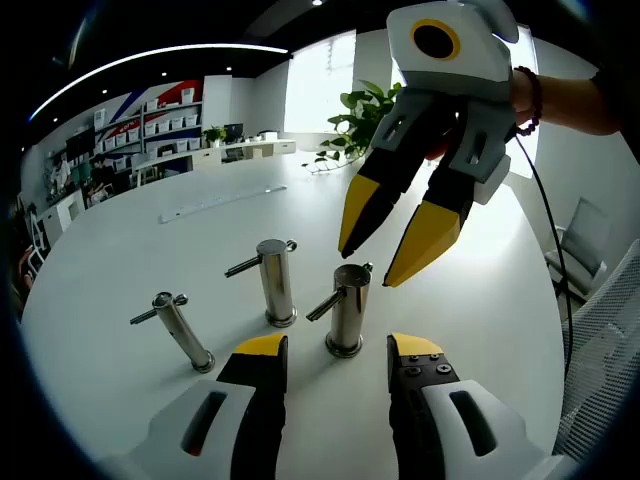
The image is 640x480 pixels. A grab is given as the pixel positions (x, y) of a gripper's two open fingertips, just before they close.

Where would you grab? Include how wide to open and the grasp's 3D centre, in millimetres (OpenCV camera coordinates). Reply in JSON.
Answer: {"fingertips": [[298, 312], [387, 325]], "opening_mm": 53, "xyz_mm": [6, 45, 118]}

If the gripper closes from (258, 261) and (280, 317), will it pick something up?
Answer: Yes

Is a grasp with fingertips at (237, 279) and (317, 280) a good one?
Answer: Yes

